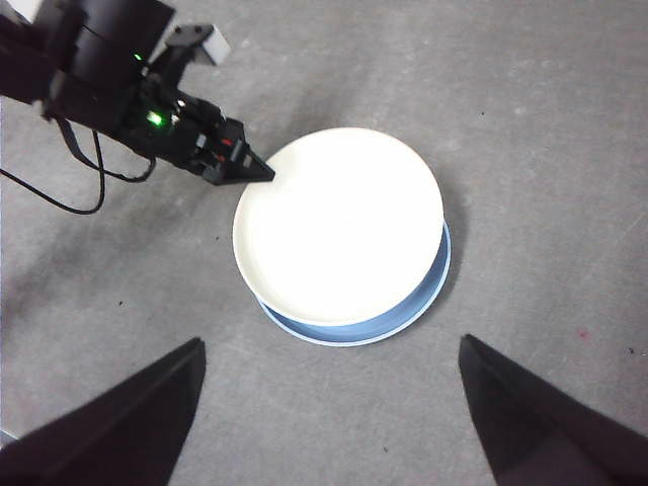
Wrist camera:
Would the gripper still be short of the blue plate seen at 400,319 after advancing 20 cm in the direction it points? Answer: Yes
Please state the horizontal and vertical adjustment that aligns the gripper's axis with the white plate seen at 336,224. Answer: Shift 0.4 cm right and 6.9 cm down.
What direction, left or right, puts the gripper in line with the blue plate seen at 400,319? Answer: I'd say right.
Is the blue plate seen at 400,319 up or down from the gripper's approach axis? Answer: It's down in the gripper's frame.
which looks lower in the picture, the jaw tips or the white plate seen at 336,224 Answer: The jaw tips are lower in the picture.
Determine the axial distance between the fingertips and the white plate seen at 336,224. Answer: It's 30.4 cm.
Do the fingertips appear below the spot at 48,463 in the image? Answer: No.
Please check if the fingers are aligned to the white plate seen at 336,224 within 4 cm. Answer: No
